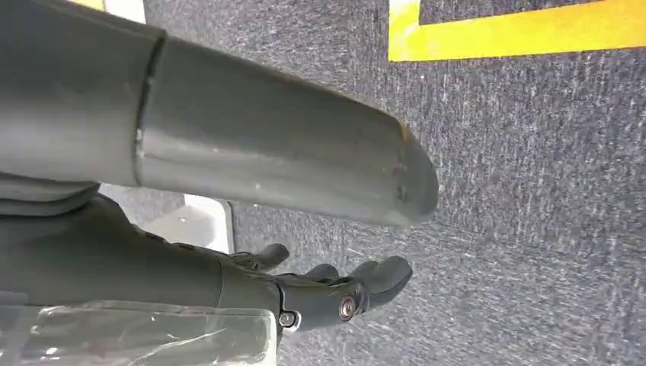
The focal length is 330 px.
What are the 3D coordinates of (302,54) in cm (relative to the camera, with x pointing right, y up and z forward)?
(-5.2, 31.6, 79.6)

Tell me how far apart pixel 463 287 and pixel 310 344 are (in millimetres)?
604

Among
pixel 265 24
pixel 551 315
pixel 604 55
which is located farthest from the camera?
pixel 265 24

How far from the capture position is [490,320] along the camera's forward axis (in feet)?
2.134

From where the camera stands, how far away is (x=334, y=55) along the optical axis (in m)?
0.736

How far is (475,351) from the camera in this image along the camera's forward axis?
0.689m

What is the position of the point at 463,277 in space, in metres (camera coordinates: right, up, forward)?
(0.284, -0.186, 0.666)

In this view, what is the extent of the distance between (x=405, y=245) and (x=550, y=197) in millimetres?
302

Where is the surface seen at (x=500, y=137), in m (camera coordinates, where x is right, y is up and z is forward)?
(0.300, 0.081, 0.555)

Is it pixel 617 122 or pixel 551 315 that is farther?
pixel 551 315

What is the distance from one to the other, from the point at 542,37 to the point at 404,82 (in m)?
0.231

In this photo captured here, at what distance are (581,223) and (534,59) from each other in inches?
10.47

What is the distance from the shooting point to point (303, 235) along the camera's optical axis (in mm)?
967

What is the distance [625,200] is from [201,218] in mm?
1193

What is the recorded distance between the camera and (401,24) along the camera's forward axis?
62.1 cm

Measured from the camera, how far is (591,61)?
456mm

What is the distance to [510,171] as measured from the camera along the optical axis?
1.832 feet

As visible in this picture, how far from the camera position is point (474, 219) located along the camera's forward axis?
62.0cm

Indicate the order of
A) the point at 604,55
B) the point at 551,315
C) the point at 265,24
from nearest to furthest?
1. the point at 604,55
2. the point at 551,315
3. the point at 265,24

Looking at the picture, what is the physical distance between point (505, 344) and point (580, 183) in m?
0.349

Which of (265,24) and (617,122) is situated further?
(265,24)

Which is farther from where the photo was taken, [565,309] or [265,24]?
[265,24]

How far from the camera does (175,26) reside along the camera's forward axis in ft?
3.719
